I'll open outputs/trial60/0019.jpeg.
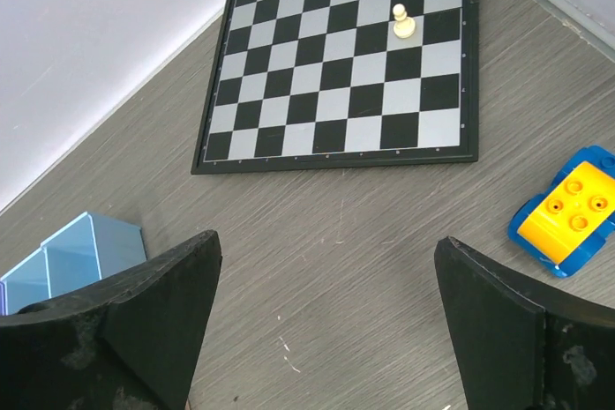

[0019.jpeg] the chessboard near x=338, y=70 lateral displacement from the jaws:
0.6 centimetres right.
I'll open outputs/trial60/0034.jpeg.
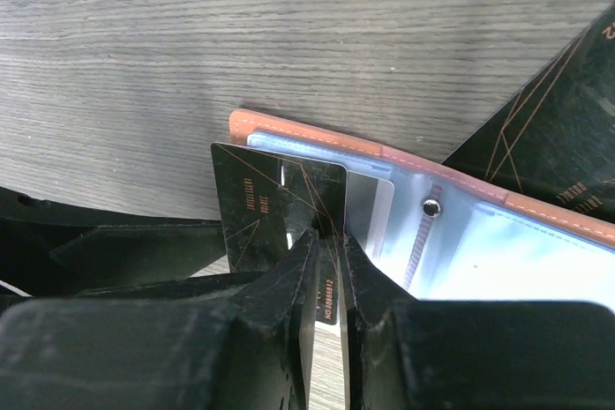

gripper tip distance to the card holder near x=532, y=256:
7.2 centimetres.
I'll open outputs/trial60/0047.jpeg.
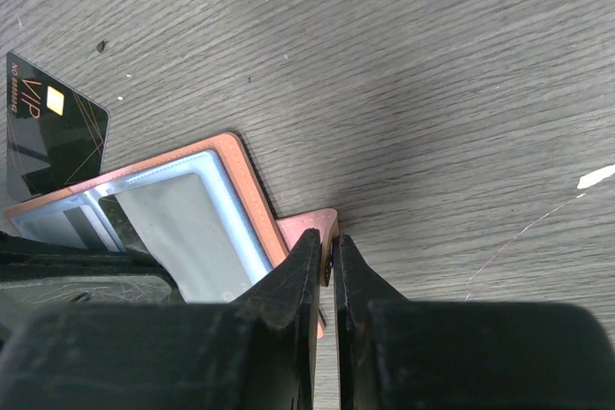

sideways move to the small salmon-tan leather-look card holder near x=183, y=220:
6.5 centimetres left.
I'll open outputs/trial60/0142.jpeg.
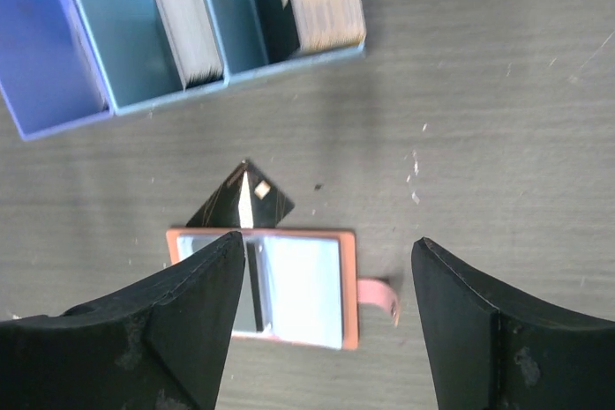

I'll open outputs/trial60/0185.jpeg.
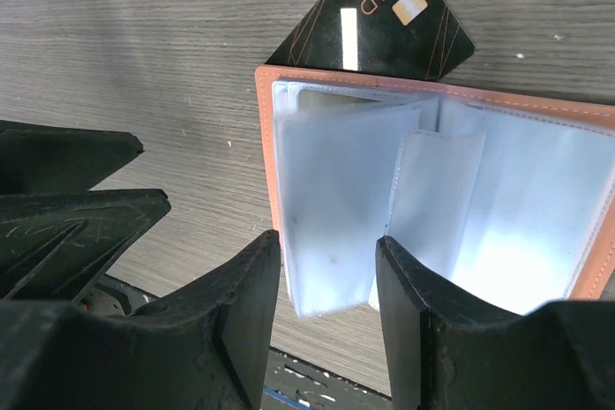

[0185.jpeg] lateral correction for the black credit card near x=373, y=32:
Right.
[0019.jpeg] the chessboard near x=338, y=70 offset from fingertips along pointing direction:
27.6 centimetres.
